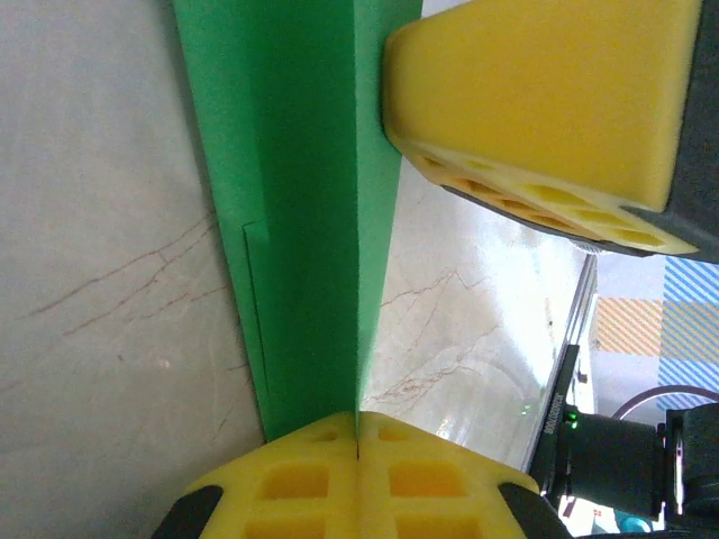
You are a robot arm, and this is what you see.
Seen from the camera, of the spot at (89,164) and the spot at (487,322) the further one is the spot at (487,322).
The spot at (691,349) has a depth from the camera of 0.564 meters.
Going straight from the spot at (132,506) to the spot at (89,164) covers 0.049 meters.
